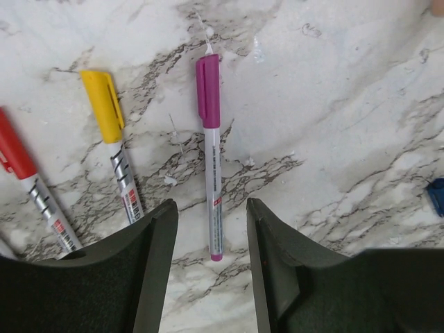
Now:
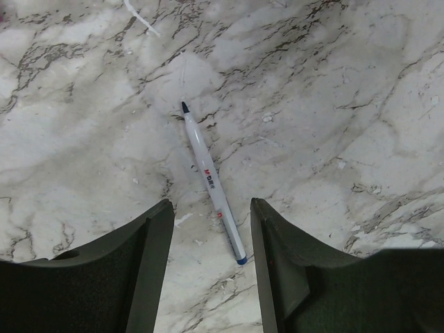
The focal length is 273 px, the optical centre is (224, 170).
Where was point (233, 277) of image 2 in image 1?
out of view
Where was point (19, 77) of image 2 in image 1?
[216, 280]
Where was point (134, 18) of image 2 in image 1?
hidden
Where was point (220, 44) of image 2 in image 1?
hidden
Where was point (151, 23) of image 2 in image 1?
hidden
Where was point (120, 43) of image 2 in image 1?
hidden
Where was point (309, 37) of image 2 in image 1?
hidden
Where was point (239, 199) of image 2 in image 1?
out of view
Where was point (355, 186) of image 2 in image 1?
out of view
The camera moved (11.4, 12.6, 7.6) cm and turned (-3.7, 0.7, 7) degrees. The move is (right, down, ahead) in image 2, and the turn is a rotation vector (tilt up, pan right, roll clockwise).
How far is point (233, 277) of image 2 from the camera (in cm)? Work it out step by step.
Same point in image 1: out of view, so can't triangulate
Estimated depth ~ 23.5 cm
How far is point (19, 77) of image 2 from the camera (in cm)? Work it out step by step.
Same point in image 1: (216, 280)
Lens distortion: small
Corrected for the turn = (216, 280) rotated by (3.7, -0.7, -7) degrees = (225, 260)
Shift in x = 225 - 19 = 206 px
Pixels from centre = 225 - 224 = 1 px
Depth = (focal length * move right - pixels from centre * move ahead) / shift = (273 * 11.4 - 1 * 7.6) / 206 = (3112.2 - 7.6) / 206 = 3104.6 / 206 = 15.1 cm
